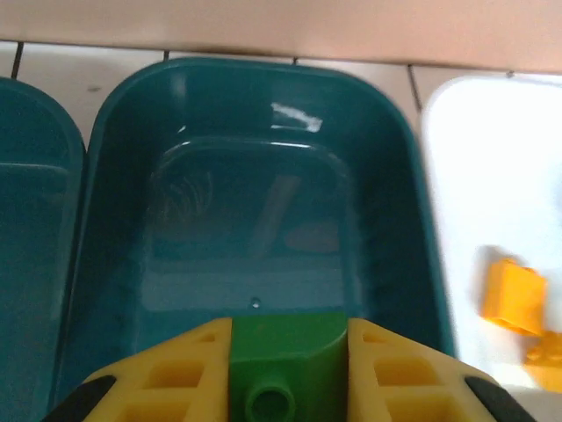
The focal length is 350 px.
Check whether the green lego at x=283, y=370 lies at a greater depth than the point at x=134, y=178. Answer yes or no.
No
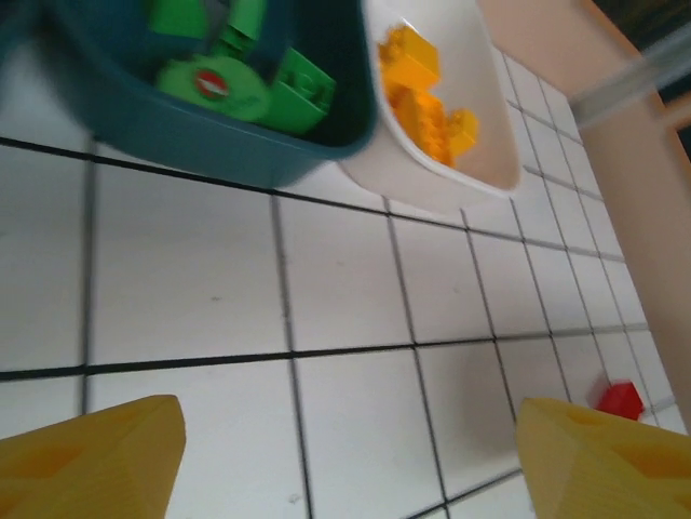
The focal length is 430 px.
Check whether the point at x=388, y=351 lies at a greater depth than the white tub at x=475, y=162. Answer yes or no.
No
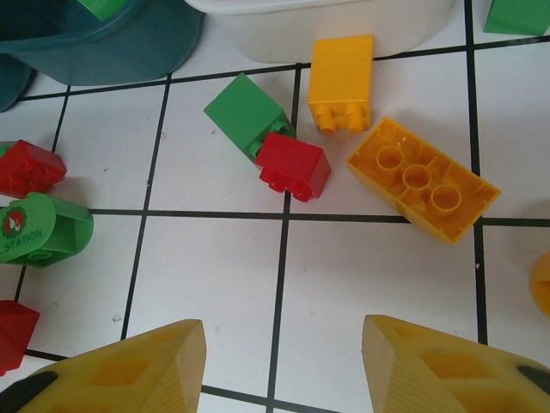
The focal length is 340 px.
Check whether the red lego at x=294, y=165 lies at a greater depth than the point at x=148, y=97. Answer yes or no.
No
